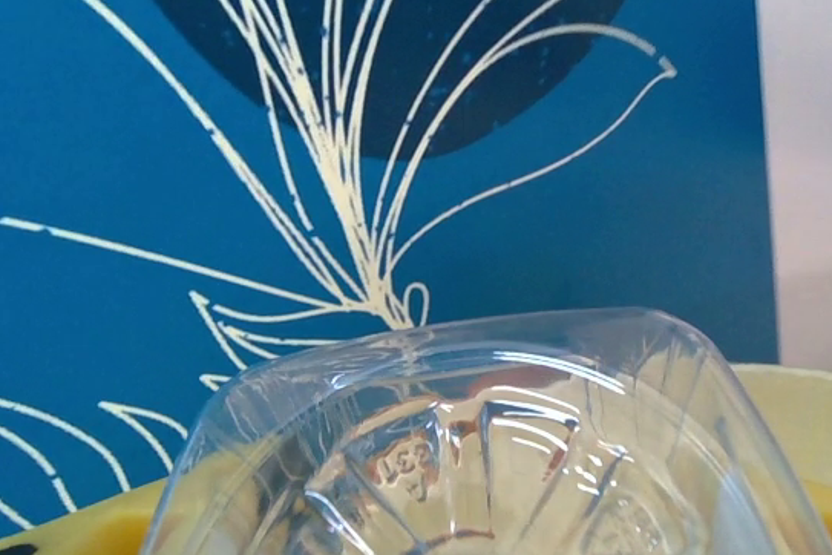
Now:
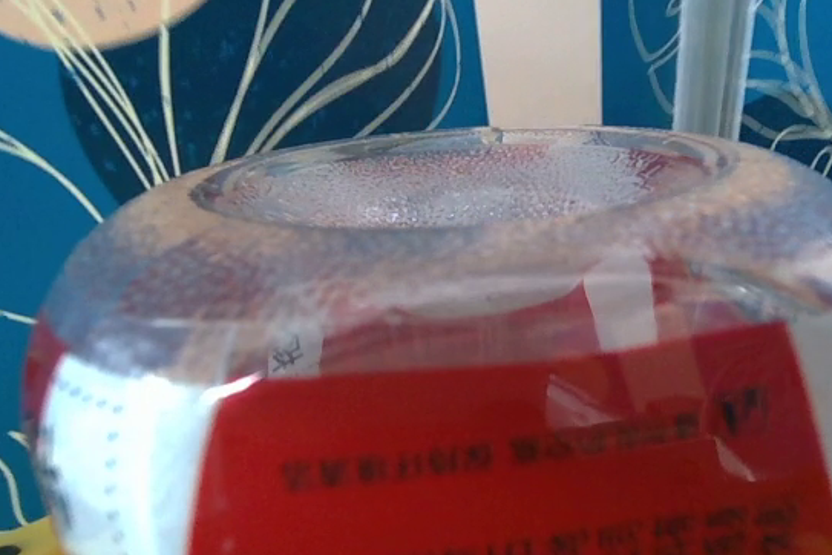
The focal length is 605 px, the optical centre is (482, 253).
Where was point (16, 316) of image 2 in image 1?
[68, 234]
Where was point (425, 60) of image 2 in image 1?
out of view
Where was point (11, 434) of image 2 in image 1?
[102, 405]
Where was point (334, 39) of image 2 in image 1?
out of view
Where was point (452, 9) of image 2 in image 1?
out of view
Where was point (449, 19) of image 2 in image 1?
out of view
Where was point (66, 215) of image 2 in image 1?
[111, 67]
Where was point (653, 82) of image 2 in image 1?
out of view
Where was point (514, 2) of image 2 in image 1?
out of view
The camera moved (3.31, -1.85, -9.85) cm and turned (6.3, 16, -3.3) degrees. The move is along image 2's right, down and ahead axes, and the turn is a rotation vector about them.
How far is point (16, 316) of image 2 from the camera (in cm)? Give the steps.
Same point in image 1: (68, 234)
Lens distortion: small
Without the rotation = (68, 234) rotated by (-6.3, -16, 3.3) degrees = (-249, 269)
Parallax in x = -249 - 16 = -265 px
Pixels from centre = -249 - 482 = -731 px
Depth = (focal length * move right - pixels from centre * move ahead) / parallax = (605 * 3.31 - (-731) * (-9.85)) / (-265) = (2002.55 - 7200.35) / (-265) = -5197.8 / (-265) = 19.6 cm
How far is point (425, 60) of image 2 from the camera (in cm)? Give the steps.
Same point in image 1: out of view, so can't triangulate
Estimated depth ≈ 28.7 cm
